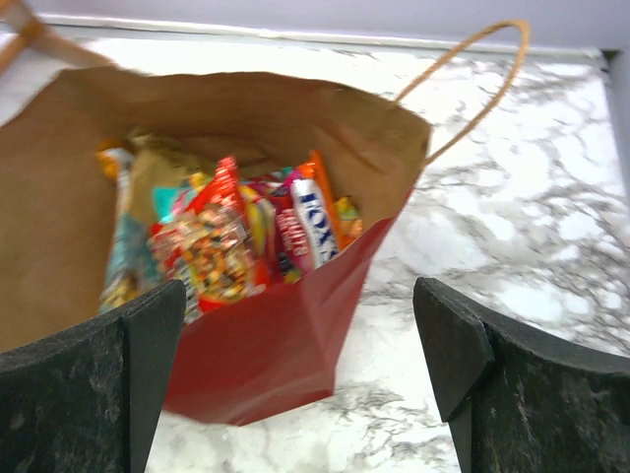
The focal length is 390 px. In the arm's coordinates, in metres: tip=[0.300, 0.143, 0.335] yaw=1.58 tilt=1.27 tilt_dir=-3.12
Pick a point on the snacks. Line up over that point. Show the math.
Snacks: at (246, 236)
Where the gripper would land: (312, 335)
Offset right in the picture ≈ -0.042 m
Offset up in the picture ≈ 0.061 m
Picture right, in the arm's axes = (cos(yaw), sin(yaw)) = (cos(1.58), sin(1.58)) = (-0.009, 1.000)
Picture up, in the arm's axes = (-sin(yaw), cos(yaw)) = (-1.000, -0.009)
Move = offset right × picture right + offset up × picture up = -0.042 × (-0.009, 1.000) + 0.061 × (-1.000, -0.009) = (-0.061, -0.043) m
Goal = tip + move = (0.300, 0.143) + (-0.061, -0.043) = (0.239, 0.100) m
Length of the move = √((-0.061)² + (-0.043)²) = 0.075 m
Already lined up (within 0.02 m)? 0.075 ≥ 0.02, so no
